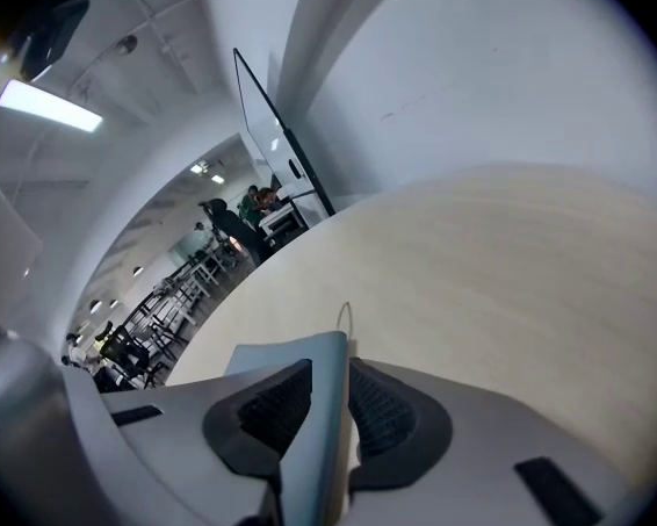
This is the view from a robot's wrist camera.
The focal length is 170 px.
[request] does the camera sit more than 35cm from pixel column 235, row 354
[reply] no
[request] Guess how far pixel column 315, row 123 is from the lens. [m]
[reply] 1.101m
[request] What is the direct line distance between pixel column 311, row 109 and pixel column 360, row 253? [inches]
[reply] 50.9in
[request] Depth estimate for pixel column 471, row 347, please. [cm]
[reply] 9.3cm
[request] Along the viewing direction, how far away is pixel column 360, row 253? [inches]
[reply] 11.2in
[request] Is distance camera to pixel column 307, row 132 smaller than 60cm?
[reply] no
